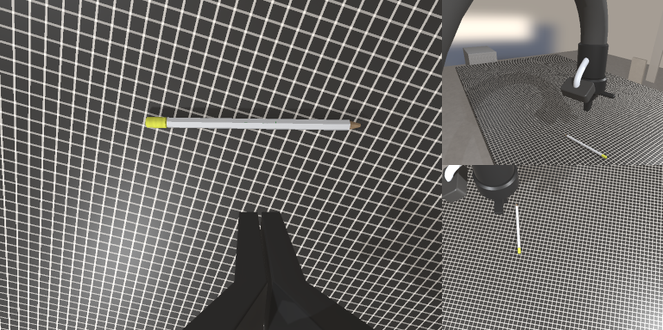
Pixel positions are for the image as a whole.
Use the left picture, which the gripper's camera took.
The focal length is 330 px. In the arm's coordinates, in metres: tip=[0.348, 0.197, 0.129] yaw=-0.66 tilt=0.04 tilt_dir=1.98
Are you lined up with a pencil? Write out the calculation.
Pencil: pixel (250, 124)
Where the gripper would land: (245, 99)
Offset right in the picture: about 0.004 m
Offset up in the picture: about -0.015 m
Picture right, in the arm's axes = (cos(yaw), sin(yaw)) = (cos(-0.66), sin(-0.66)) = (0.790, -0.613)
Picture up, in the arm's axes = (-sin(yaw), cos(yaw)) = (0.613, 0.790)
Move = offset right * picture right + offset up * picture up = 0.004 * (0.790, -0.613) + (-0.015) * (0.613, 0.790) = (-0.006, -0.014) m
New position = tip + move = (0.348, 0.197) + (-0.006, -0.014) = (0.342, 0.183) m
Length of the move = sqrt((-0.006)^2 + (-0.014)^2) = 0.015 m
Lined up (within 0.02 m)? 0.015 < 0.02, so yes
